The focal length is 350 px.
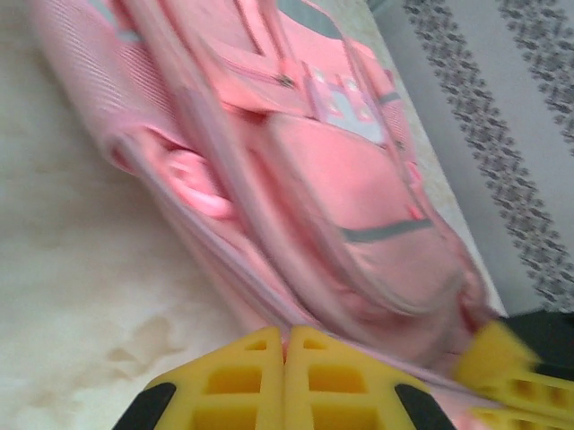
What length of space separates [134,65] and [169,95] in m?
0.023

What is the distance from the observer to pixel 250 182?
0.179m

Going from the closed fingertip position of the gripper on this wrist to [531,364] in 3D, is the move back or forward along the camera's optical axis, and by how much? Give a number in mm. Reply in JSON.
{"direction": "forward", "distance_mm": 56}

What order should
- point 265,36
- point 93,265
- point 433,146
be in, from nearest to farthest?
point 93,265 < point 265,36 < point 433,146

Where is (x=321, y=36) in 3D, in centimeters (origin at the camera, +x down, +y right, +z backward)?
(-19.9, 4.4, -38.4)

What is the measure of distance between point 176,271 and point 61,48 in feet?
0.455

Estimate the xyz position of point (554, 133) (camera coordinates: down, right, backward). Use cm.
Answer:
(-13.9, 45.3, -57.7)

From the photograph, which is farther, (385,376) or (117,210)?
(117,210)

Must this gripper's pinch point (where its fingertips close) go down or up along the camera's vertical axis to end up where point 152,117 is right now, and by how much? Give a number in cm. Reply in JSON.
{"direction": "up", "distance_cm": 8.3}

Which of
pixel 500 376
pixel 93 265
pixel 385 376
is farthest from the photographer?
pixel 93 265

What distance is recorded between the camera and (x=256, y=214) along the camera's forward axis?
0.175m

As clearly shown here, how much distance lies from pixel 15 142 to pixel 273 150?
0.145 meters

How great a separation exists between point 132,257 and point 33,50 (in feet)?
0.478

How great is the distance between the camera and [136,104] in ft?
0.550

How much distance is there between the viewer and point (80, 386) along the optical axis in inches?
6.99

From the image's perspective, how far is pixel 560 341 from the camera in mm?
159

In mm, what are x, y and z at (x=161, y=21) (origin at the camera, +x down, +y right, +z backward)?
(-111, -67, -196)

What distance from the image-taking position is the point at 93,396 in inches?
7.08

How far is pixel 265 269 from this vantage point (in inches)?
6.50

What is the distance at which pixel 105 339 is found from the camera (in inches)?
7.57

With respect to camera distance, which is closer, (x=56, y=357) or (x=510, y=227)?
(x=56, y=357)

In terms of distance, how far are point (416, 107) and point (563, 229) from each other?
1.131ft

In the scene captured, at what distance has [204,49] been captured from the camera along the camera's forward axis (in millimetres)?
211

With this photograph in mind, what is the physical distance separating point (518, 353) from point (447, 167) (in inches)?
24.10

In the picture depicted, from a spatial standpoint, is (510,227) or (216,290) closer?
(216,290)

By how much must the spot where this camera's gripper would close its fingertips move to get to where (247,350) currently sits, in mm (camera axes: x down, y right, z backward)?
(-5, -8, 17)

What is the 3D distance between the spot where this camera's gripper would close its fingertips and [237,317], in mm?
165
